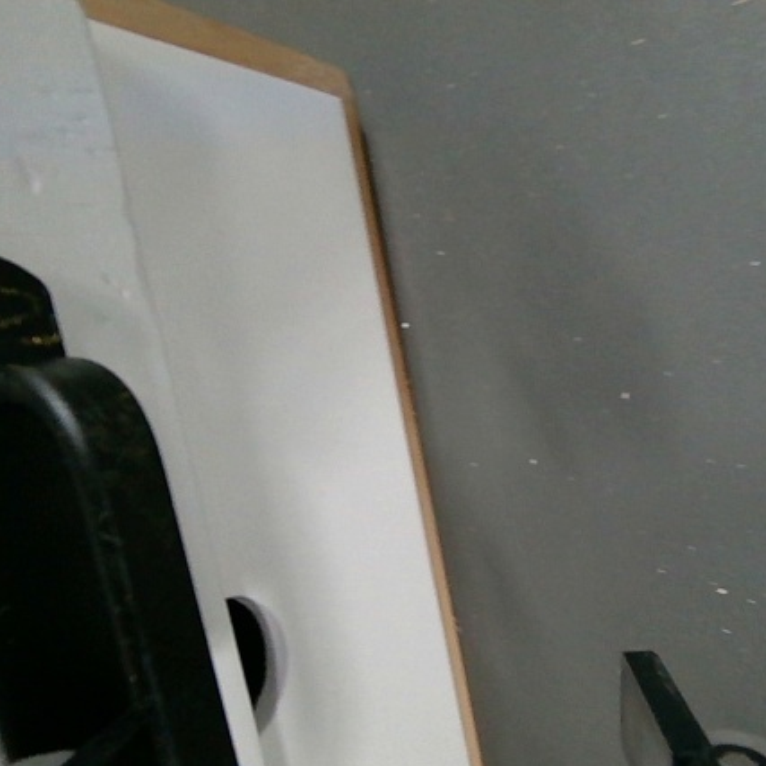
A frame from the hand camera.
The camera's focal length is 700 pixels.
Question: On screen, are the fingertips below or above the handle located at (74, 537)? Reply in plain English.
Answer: In the photo, the fingertips are below the handle located at (74, 537).

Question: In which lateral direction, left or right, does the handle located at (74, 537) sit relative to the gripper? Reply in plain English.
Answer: In this image, the handle located at (74, 537) sits on the gripper's left.

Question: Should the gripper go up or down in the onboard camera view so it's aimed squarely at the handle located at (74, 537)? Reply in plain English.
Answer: In the wrist camera frame, the gripper points at the handle located at (74, 537) by going up.

